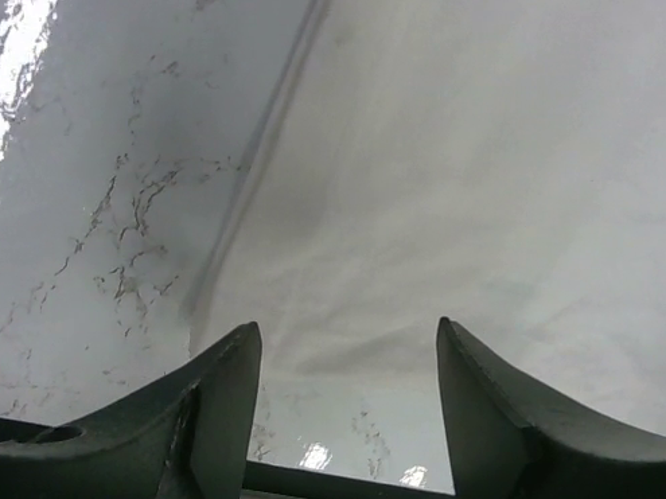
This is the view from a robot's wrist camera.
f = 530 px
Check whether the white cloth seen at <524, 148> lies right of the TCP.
Yes.
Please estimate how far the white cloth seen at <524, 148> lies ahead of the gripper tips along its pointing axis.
About 7.1 cm.
